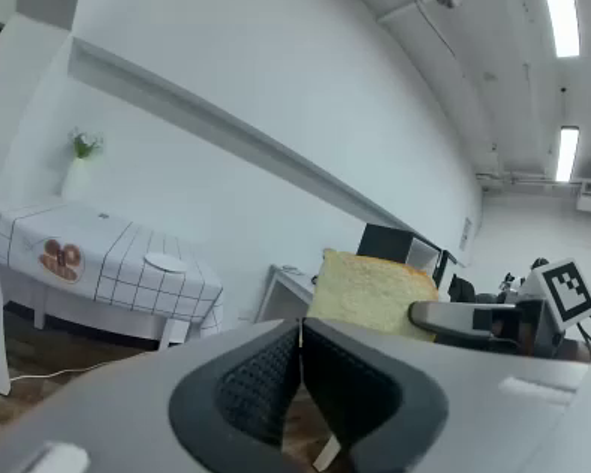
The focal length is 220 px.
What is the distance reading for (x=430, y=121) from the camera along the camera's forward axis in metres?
2.07

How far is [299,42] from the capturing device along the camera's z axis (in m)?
1.12

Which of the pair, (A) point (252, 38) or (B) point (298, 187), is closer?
(A) point (252, 38)

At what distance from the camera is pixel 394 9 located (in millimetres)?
1286

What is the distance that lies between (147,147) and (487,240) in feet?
16.34

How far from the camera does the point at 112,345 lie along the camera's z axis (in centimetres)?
109.3

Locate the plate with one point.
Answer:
[168, 261]

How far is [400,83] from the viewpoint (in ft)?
5.55

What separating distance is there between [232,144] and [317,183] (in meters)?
0.64

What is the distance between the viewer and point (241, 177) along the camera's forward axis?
1.27m

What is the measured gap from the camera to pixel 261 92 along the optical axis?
1081 millimetres

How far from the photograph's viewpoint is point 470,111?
6.662 ft

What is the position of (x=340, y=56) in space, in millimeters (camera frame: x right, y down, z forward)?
(320, -1285, 1298)

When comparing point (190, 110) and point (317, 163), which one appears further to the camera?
point (317, 163)

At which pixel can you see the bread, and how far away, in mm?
[374, 294], 242 mm

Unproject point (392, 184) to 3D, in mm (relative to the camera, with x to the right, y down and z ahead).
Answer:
(859, -446, 1850)

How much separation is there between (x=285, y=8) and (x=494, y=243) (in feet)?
15.22

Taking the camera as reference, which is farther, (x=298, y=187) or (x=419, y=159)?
(x=419, y=159)

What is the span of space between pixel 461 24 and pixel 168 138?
2.59 meters
